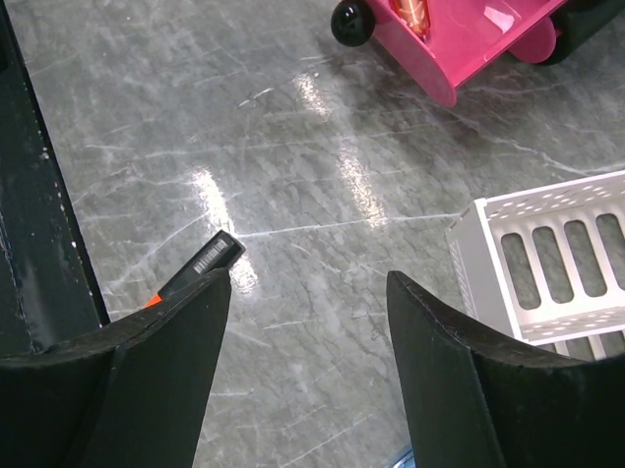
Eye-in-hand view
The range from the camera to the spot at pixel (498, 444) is 2.4 inches.
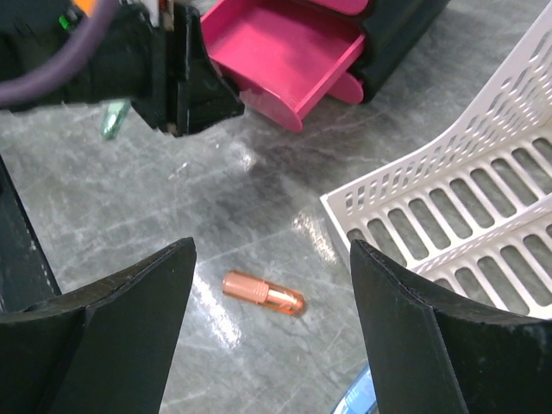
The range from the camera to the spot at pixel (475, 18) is 16.7 inches.
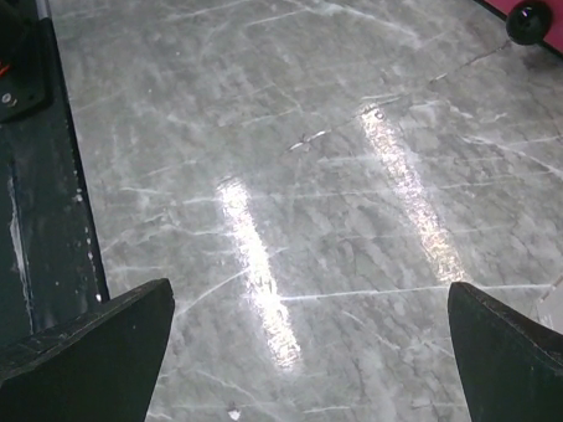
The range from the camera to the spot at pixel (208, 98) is 17.3 inches.
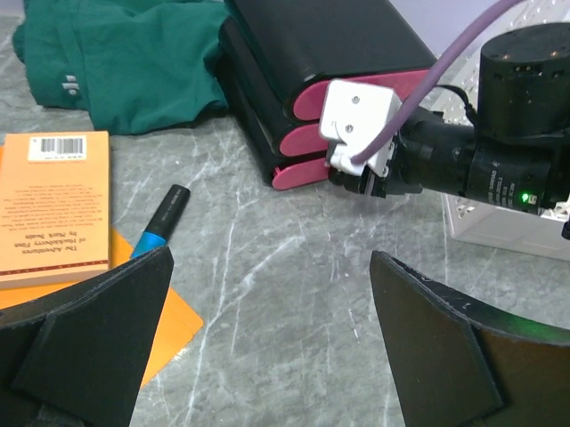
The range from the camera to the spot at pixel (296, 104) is 12.9 inches.
